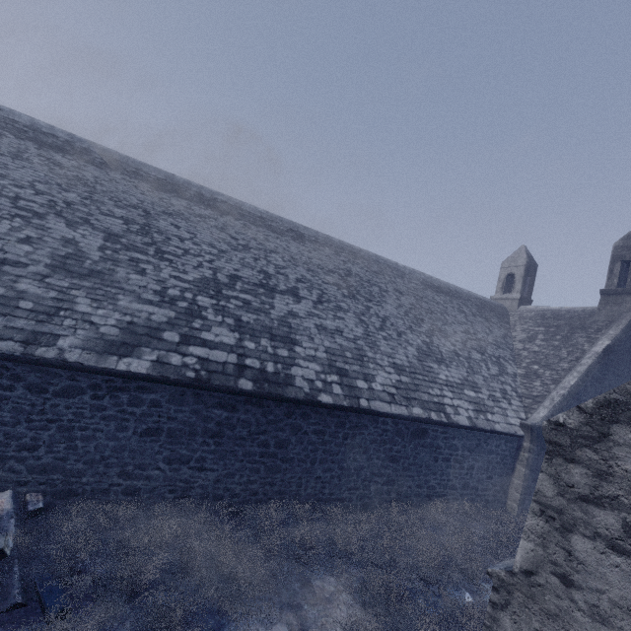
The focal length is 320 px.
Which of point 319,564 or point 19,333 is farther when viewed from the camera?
point 319,564

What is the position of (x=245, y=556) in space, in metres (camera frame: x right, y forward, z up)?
(-1.22, 5.48, -4.18)

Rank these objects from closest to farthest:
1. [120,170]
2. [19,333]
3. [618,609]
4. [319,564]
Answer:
[618,609], [19,333], [319,564], [120,170]

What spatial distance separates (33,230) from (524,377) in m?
17.3

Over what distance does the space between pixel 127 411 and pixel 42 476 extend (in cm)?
168

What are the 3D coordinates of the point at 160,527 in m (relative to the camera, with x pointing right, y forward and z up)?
(-2.91, 5.91, -3.98)

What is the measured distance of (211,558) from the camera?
519 cm

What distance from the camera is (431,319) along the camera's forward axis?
44.5 feet

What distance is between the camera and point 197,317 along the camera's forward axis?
771cm

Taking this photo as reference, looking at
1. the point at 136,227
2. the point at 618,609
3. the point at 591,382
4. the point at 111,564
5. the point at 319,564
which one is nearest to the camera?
the point at 618,609

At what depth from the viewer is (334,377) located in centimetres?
848

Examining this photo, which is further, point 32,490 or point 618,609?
point 32,490

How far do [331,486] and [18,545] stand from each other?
5.98 metres

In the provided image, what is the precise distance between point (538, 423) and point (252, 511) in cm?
984

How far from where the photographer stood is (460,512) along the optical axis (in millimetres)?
9812

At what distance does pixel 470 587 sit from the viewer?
6242 millimetres

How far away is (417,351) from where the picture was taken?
11289mm

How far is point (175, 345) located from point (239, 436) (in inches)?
96.7

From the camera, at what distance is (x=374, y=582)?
5652mm

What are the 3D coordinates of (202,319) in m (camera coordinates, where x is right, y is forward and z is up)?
(-2.77, 7.74, -0.11)

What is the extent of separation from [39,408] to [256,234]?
28.3ft

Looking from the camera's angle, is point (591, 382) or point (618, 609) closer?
point (618, 609)

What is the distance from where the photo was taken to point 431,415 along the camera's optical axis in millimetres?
9180
